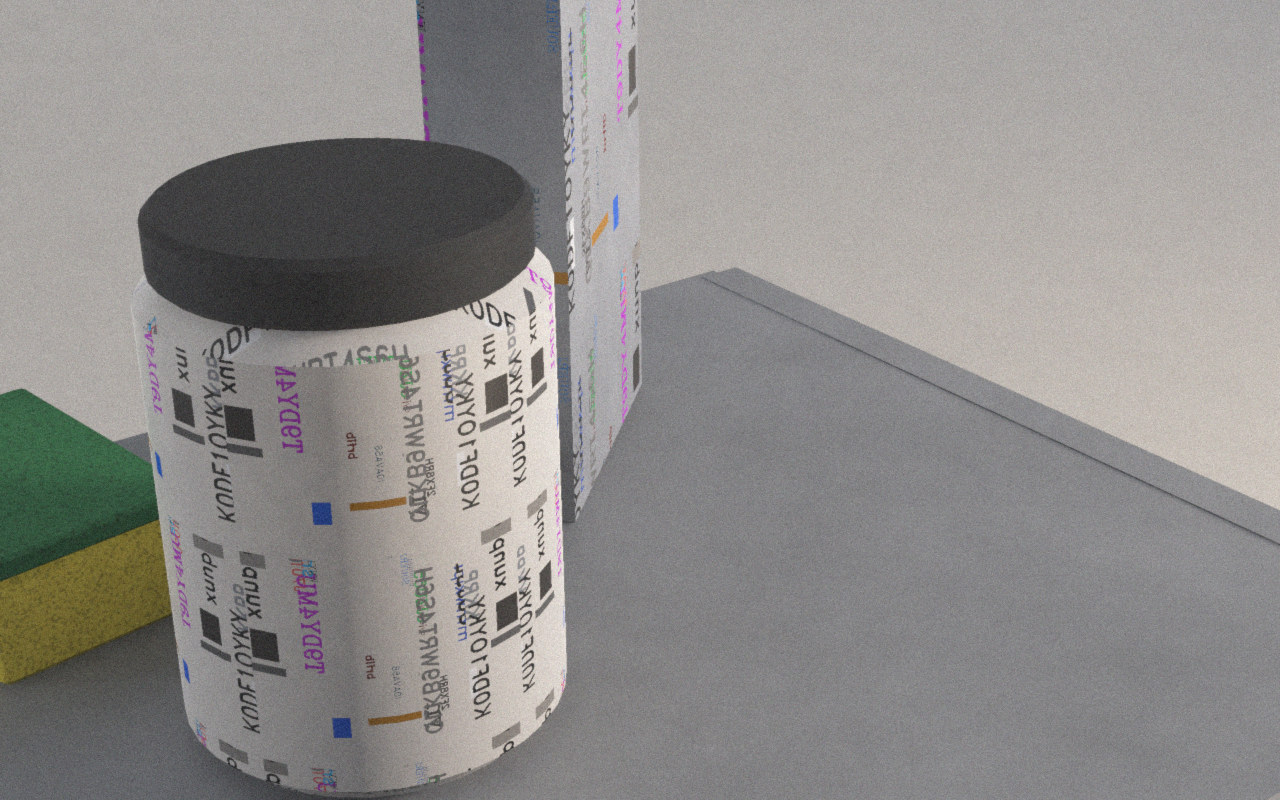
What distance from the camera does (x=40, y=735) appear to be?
0.44m

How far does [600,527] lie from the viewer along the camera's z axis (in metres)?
0.52

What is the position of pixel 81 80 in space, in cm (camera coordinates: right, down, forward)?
(-61.5, -35.2, 208.3)

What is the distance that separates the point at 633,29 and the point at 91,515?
0.21 meters

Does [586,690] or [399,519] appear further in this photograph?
[586,690]

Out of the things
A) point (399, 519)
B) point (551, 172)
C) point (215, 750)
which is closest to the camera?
point (399, 519)

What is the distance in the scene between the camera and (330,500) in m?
0.38

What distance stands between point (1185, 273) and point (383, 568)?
124.2 cm

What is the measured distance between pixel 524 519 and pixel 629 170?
0.616 ft

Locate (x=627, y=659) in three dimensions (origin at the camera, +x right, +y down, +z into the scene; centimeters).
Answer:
(-0.3, 6.4, 46.4)

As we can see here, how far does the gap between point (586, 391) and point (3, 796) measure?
190 mm

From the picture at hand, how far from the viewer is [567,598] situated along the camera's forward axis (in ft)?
1.61

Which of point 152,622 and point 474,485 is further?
point 152,622

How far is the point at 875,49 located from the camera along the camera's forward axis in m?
2.16

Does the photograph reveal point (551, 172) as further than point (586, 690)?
Yes

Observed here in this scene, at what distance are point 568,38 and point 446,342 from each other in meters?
0.13

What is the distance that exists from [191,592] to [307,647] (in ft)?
0.10

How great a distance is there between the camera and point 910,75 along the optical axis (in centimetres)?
206.2

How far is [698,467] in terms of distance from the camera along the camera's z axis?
55.7cm

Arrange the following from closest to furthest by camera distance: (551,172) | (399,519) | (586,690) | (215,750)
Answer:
(399,519), (215,750), (586,690), (551,172)

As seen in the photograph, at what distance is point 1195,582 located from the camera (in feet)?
1.62

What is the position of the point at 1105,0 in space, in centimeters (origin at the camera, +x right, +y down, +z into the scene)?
(58.3, -50.0, 236.8)

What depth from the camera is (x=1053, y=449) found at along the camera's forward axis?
0.56 metres
